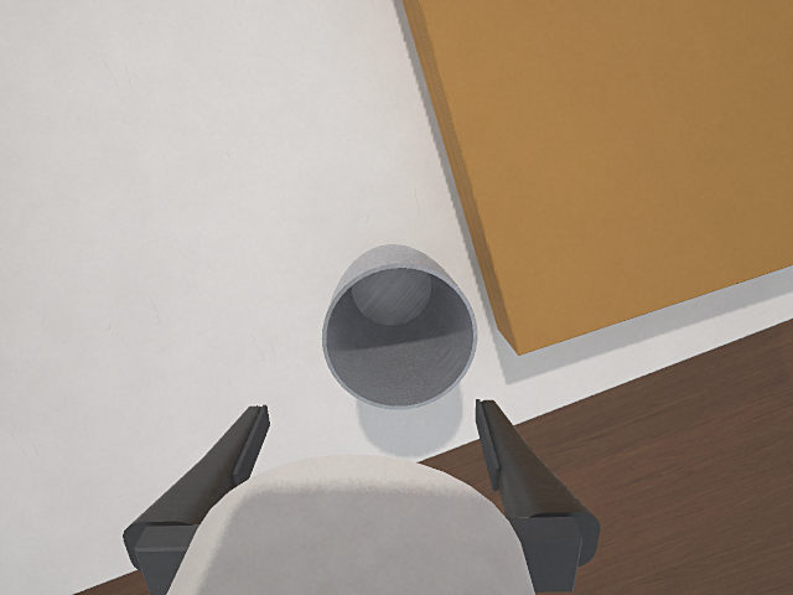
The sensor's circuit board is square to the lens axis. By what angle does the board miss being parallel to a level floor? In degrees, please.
16
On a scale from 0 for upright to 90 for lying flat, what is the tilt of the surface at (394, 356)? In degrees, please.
5
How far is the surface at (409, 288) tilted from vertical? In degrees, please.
90
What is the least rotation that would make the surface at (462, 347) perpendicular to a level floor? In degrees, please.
0
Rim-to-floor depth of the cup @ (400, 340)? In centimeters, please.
7.8
